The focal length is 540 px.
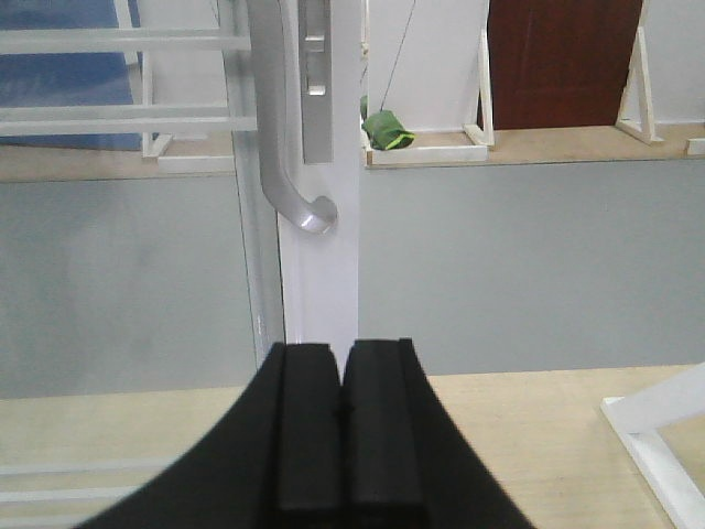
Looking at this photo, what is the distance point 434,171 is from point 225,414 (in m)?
2.785

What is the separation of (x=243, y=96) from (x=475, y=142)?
2841mm

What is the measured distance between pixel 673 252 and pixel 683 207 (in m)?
0.471

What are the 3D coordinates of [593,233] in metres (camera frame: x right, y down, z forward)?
(1.000, -0.050, 2.194)

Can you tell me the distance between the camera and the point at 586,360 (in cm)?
150.8

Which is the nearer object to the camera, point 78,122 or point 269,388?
point 269,388

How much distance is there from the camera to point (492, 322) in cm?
166.5

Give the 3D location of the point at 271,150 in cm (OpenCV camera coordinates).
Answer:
(-5.6, -7.4, 42.0)

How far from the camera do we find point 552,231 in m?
2.202

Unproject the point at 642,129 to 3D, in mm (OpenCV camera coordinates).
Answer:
(1773, -692, 3250)

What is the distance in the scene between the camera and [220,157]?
490 millimetres

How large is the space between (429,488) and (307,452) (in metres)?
0.019

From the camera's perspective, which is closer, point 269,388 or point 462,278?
point 269,388

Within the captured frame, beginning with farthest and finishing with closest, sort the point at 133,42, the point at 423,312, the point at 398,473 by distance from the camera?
the point at 423,312, the point at 133,42, the point at 398,473

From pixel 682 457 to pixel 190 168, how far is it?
122.1cm

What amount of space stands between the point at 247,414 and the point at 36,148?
1.639 ft

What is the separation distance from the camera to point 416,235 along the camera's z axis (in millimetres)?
2172

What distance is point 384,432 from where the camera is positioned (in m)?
0.084

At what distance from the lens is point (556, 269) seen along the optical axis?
194.1 cm

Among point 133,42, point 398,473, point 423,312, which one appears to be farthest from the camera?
point 423,312

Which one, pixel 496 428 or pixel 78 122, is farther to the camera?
pixel 496 428

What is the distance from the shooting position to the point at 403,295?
1793 millimetres

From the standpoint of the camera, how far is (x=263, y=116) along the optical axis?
40.8 centimetres
